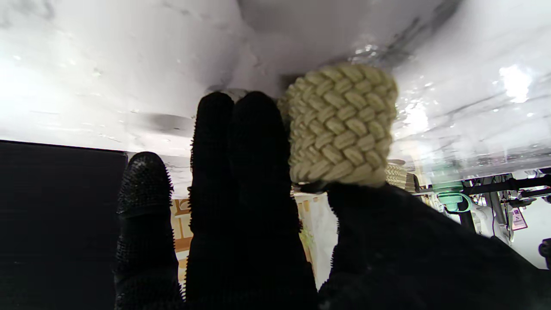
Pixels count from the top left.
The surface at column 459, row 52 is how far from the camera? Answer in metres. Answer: 0.08 metres.
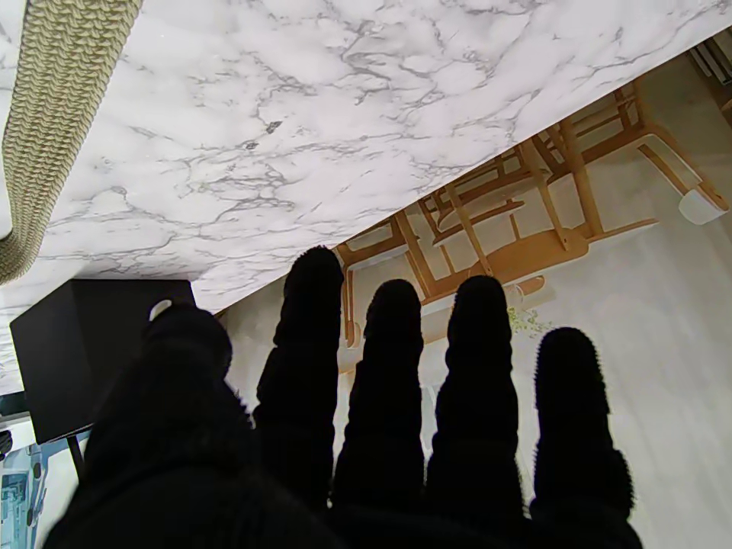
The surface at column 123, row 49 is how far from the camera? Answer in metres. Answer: 0.20 metres.
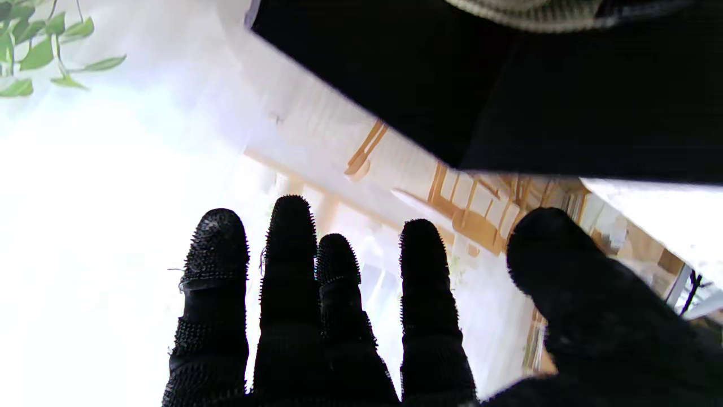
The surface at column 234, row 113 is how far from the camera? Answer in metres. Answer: 0.38 metres.
